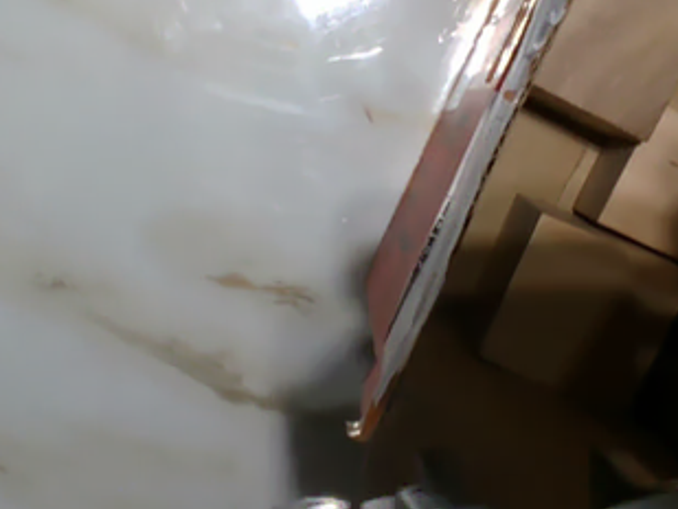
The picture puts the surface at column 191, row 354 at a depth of 42.7 cm.
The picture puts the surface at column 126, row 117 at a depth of 41.0 cm.
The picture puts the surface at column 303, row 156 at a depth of 41.3 cm.
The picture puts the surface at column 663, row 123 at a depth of 35.9 cm.
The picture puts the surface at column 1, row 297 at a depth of 42.2 cm.
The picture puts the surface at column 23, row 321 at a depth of 42.4 cm.
